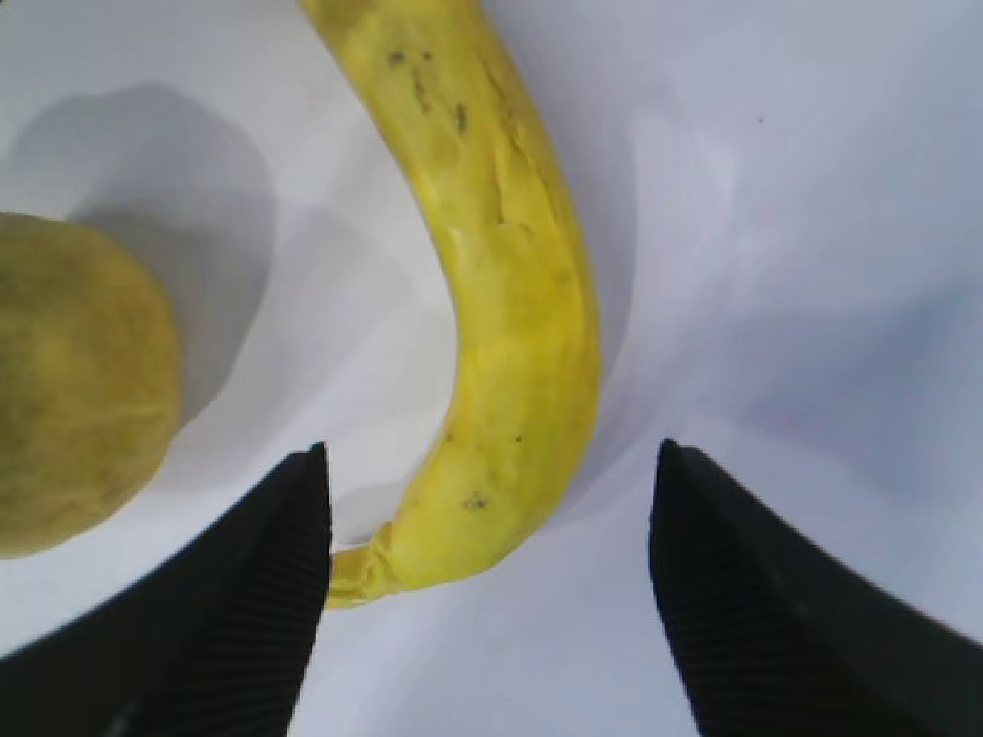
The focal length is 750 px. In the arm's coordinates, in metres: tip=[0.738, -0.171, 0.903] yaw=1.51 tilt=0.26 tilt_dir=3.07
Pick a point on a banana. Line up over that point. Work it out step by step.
Banana: pixel (435, 77)
Where the gripper would land: (483, 428)
Gap right in the image ≈ -0.009 m
Gap up in the image ≈ 0.072 m
Image right, in the arm's axes = (cos(yaw), sin(yaw)) = (cos(1.51), sin(1.51)) = (0.061, 0.998)
Image up, in the arm's axes = (-sin(yaw), cos(yaw)) = (-0.998, 0.061)
Move = gap right · image right + gap up · image up = -0.009 · (0.061, 0.998) + 0.072 · (-0.998, 0.061) = (-0.072, -0.005) m
Target = tip + move = (0.738, -0.171) + (-0.072, -0.005) = (0.666, -0.176) m
Distance to move = √((-0.072)² + (-0.005)²) = 0.072 m
Lined up to begin with (within 0.02 m)? 0.072 ≥ 0.02, so no
